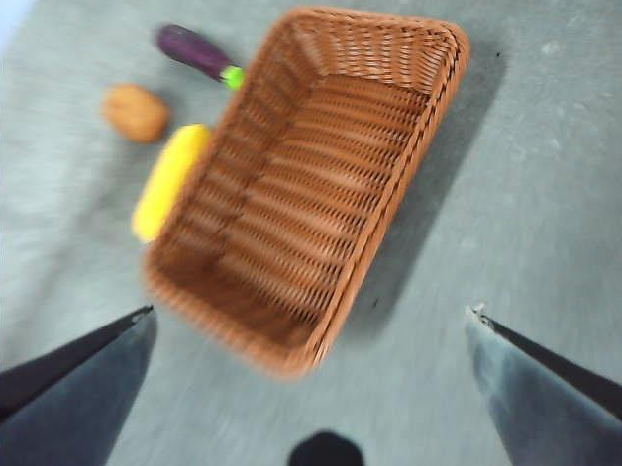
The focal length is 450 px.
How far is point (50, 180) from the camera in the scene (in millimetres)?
578

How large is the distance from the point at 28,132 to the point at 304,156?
443mm

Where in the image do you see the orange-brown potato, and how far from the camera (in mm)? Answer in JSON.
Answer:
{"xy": [138, 112], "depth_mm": 483}

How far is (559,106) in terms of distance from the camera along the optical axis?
352mm

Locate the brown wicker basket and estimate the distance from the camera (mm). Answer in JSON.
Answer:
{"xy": [313, 174], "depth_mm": 415}

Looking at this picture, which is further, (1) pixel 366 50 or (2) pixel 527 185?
(1) pixel 366 50

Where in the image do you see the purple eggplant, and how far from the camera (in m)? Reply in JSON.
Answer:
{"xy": [195, 51], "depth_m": 0.493}

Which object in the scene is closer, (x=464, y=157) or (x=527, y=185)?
(x=527, y=185)

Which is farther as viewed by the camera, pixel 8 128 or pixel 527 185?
pixel 8 128

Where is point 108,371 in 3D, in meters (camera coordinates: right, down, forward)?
(-0.044, 0.030, 0.098)

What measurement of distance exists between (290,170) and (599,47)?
0.28 m

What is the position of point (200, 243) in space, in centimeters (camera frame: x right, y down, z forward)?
(-10.1, 1.0, 41.0)

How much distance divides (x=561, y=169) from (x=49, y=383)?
355 mm

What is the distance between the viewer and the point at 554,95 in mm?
357

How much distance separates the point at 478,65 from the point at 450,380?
269mm

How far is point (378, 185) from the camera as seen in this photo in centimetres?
38.4

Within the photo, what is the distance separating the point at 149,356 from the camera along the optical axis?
0.12 meters

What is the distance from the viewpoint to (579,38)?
1.194 ft

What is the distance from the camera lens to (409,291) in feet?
1.16

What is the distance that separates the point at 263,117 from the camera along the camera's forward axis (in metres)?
0.42

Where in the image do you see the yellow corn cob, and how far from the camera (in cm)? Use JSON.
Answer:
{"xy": [171, 178], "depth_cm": 44.1}
